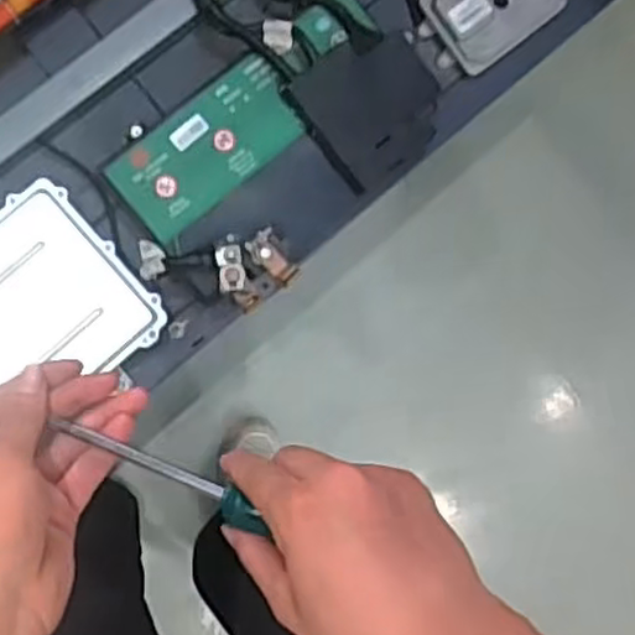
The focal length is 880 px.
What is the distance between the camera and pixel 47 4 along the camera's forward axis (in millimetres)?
949

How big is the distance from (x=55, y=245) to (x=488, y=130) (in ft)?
2.437

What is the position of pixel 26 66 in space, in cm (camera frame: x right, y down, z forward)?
(-32.5, -28.1, 96.6)

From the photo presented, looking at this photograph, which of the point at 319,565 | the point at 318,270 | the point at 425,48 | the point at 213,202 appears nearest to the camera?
the point at 319,565

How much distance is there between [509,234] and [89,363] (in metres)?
0.756

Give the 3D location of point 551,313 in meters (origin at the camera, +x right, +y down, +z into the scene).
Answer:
(0.386, -0.006, 1.489)

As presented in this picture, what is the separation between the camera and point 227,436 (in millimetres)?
1302

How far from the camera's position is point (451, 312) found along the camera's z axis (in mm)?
1408

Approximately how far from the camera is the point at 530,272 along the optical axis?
1.420m

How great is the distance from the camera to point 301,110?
96.1 cm

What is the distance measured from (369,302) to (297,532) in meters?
1.036

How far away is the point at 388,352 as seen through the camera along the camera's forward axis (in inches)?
54.84

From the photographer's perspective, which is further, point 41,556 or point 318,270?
point 318,270

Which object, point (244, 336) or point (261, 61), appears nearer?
point (261, 61)

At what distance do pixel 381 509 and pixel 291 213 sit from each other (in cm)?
66.0

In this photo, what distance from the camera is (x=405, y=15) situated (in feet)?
3.483

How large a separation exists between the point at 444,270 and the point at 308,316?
0.736 ft

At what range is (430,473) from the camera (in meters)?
1.452

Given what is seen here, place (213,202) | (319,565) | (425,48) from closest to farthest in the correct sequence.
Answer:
(319,565) < (213,202) < (425,48)

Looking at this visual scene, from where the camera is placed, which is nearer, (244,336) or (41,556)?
(41,556)

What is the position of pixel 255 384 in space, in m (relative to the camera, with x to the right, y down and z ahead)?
(-0.097, 0.104, 1.374)

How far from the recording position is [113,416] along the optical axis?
422mm
